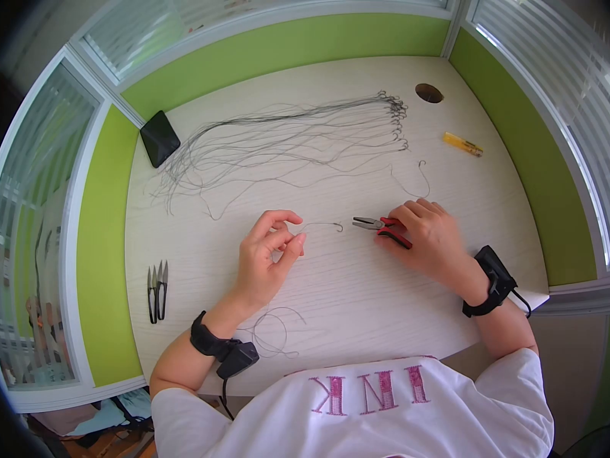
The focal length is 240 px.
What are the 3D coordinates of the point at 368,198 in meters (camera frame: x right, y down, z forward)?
(0.093, -0.045, 0.333)

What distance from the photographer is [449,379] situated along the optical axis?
0.632 ft

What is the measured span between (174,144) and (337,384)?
50.6 centimetres

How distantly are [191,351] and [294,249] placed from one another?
0.199 metres

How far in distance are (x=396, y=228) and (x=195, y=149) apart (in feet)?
1.265

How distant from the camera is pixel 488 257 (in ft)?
0.849

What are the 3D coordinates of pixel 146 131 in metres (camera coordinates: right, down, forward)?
(-0.390, -0.233, 0.439)

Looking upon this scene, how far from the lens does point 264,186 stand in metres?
0.361

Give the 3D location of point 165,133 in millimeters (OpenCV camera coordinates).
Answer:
(-315, -210, 425)

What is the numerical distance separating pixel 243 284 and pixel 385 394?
0.207 m

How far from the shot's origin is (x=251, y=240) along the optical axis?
0.270 meters

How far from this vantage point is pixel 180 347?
0.844 feet

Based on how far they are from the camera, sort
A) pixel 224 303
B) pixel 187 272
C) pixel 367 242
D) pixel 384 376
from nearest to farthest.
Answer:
1. pixel 384 376
2. pixel 224 303
3. pixel 367 242
4. pixel 187 272

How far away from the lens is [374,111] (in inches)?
14.56

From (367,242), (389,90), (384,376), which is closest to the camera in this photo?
(384,376)

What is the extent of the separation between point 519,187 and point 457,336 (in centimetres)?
30.3

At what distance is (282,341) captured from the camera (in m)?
0.302

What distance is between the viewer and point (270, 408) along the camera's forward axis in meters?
0.198

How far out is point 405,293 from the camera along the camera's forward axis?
29.0 centimetres

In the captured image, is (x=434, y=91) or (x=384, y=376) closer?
(x=384, y=376)

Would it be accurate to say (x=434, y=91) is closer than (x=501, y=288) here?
No

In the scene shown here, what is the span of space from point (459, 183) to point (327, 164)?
8.70 inches
